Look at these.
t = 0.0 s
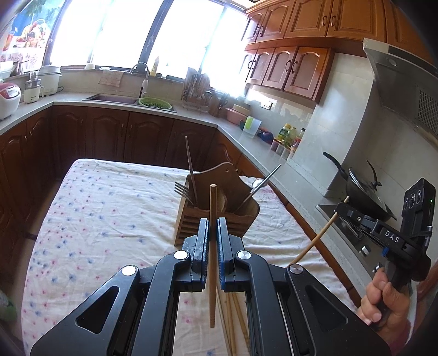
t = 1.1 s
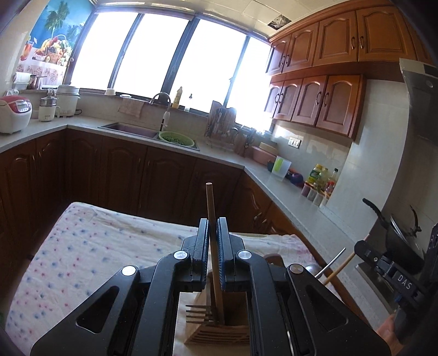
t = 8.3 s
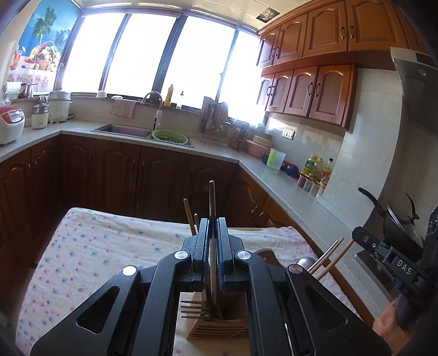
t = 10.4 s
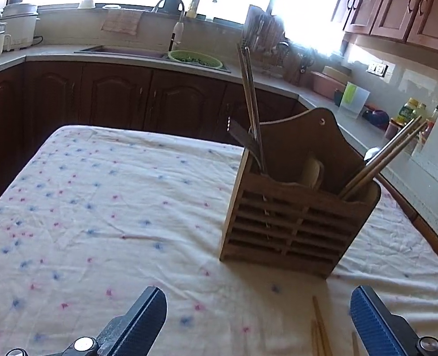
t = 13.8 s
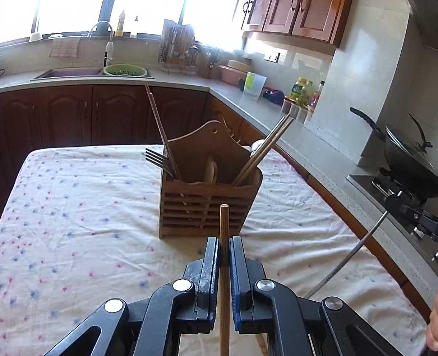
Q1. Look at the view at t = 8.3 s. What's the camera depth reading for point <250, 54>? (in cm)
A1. 159.9cm

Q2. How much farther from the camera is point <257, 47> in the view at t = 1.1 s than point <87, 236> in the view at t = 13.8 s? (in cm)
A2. 124.4cm

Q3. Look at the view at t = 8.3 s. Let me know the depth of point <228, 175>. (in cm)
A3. 132.1cm

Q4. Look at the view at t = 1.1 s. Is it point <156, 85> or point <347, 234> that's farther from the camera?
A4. Point <156, 85>

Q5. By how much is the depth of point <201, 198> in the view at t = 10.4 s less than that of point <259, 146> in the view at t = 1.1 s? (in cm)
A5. 128.7cm

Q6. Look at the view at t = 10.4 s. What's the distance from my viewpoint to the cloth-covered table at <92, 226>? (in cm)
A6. 30.5cm

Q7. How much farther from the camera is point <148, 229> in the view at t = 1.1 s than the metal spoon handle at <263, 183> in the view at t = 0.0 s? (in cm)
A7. 6.0cm

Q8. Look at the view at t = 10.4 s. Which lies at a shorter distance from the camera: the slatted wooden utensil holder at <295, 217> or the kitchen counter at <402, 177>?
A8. The slatted wooden utensil holder

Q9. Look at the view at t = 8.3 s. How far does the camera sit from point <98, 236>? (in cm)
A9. 33.4cm

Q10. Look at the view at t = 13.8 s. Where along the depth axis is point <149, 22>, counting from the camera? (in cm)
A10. 149.3cm

